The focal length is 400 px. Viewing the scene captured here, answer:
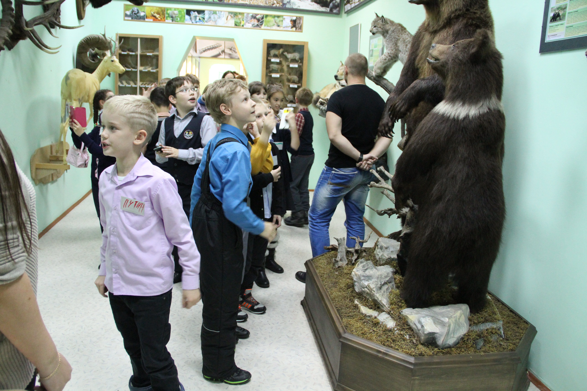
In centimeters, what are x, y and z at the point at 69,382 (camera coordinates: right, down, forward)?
(-110, 93, 197)

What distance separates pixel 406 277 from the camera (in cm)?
202

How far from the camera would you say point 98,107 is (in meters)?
3.71

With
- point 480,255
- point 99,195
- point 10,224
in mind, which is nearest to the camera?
point 10,224

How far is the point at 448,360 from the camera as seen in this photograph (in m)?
1.74

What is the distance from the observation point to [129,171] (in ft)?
4.90

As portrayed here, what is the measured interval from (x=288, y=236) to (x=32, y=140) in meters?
2.74

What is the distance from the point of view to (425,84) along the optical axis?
195 centimetres

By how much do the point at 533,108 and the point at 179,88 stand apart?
2287 mm

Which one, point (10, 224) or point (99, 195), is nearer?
point (10, 224)

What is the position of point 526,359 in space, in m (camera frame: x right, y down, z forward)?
(1.13, 0.79, 1.94)

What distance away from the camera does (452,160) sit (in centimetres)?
179

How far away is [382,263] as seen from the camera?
262cm

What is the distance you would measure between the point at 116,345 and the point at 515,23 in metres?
2.94

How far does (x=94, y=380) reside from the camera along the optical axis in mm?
2002

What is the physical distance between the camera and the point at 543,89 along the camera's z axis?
6.79 feet

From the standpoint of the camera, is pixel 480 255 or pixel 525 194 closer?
pixel 480 255

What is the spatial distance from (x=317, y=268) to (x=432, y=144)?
1.25 metres

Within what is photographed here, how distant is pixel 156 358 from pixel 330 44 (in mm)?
5937

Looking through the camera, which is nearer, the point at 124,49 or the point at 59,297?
the point at 59,297

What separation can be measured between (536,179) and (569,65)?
0.58 metres

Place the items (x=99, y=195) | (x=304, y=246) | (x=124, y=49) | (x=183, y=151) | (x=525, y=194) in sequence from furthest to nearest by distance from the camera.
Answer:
(x=124, y=49), (x=304, y=246), (x=183, y=151), (x=525, y=194), (x=99, y=195)

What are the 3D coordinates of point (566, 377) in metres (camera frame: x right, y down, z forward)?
(1.28, 0.85, 1.88)
